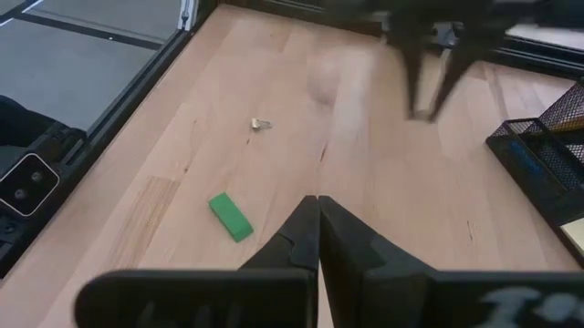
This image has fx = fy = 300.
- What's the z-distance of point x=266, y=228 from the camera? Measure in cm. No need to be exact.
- 28 cm
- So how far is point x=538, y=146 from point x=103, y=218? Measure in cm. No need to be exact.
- 50 cm
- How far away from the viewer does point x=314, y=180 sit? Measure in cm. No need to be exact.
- 32 cm
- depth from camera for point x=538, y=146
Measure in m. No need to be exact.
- 0.37 m
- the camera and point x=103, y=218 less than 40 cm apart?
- yes
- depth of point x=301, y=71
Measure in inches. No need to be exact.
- 17 in
